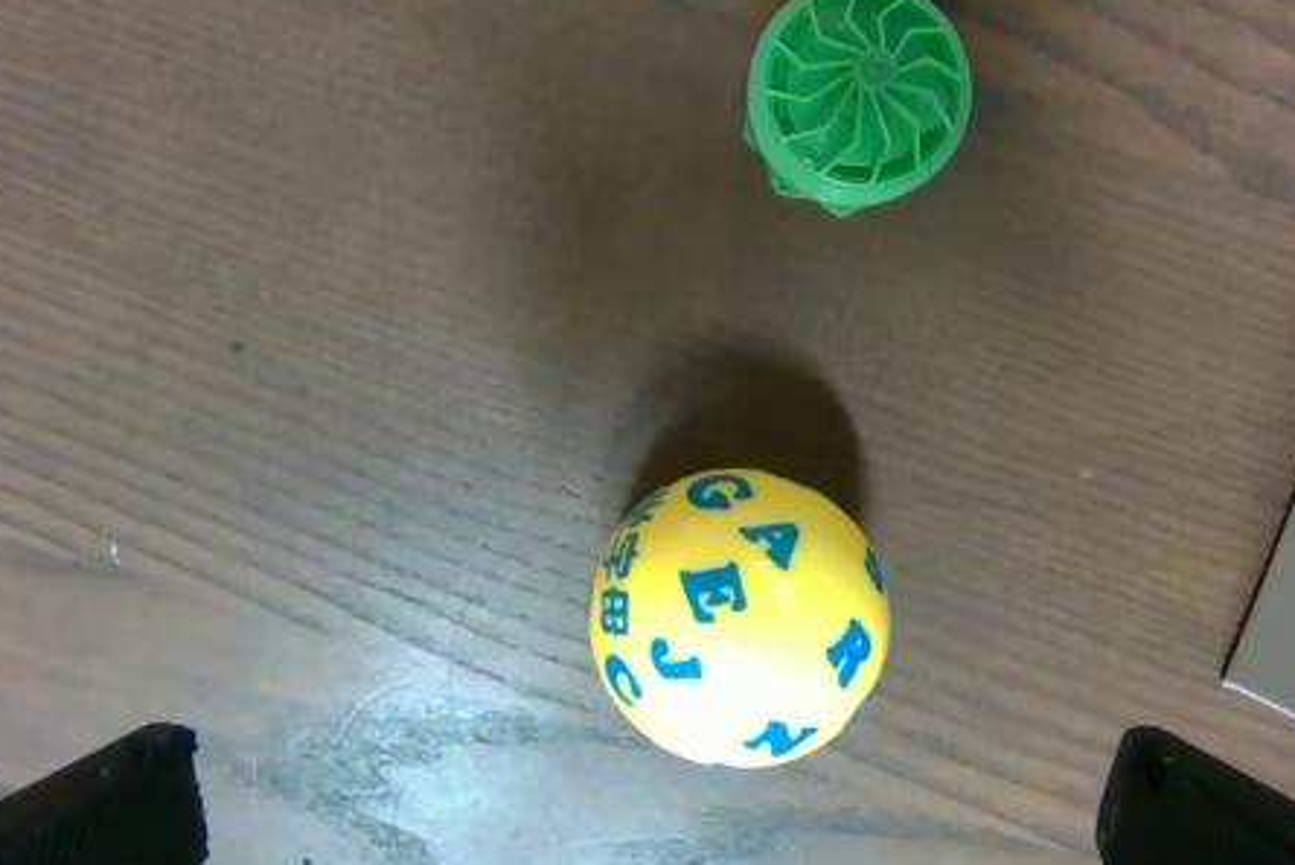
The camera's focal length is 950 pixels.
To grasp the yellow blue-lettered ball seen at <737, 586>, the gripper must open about 6 centimetres.
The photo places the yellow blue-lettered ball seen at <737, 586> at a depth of 18 centimetres.
